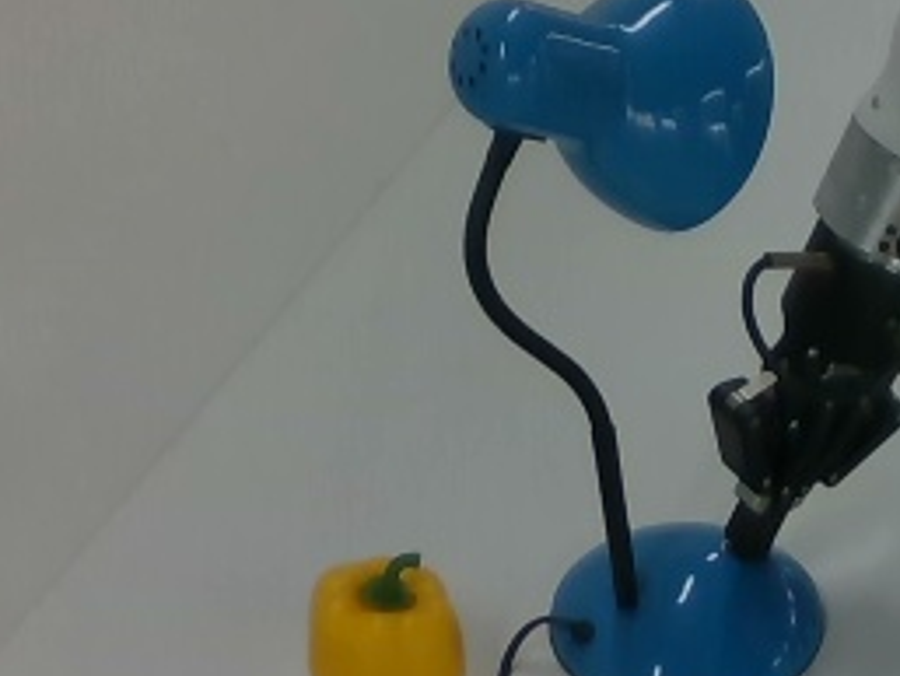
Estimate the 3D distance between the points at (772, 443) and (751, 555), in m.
0.063
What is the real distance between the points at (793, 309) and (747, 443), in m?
0.066
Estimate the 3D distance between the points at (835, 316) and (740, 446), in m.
0.077
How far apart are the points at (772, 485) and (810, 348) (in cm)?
8.4
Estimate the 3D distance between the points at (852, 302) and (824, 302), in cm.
1.4
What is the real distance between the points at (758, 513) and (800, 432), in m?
0.054
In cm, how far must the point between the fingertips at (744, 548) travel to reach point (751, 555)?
1.3
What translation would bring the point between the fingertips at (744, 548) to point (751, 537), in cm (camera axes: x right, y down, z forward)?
0.3, -0.6, -1.4
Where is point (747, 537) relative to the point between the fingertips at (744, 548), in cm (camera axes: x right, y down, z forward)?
0.1, -0.6, -1.6
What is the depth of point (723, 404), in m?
1.006
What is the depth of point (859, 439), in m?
1.072
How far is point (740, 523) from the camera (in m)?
1.066
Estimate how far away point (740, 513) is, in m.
1.066
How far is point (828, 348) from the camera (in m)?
0.993
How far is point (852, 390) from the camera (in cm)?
103.7
